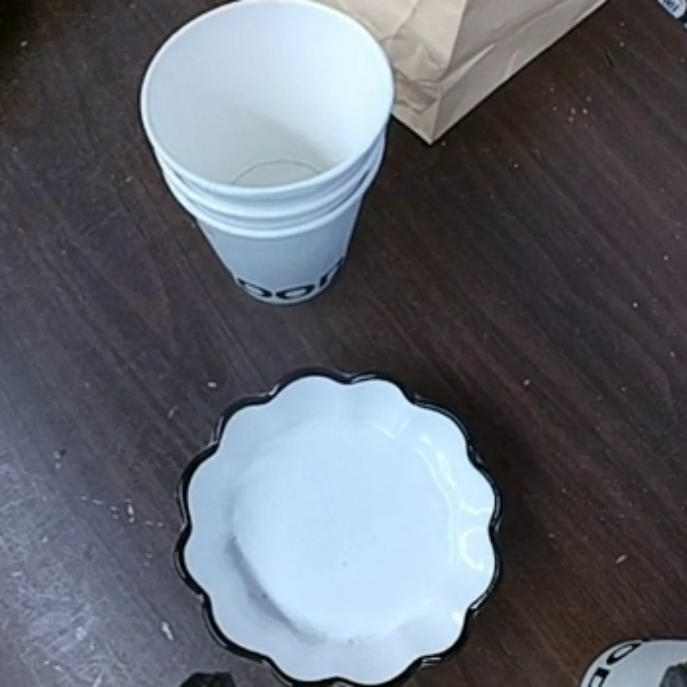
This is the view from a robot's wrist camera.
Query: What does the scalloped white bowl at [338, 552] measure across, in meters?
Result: approximately 0.136 metres
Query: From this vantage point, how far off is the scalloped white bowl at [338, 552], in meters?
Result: approximately 0.302 metres
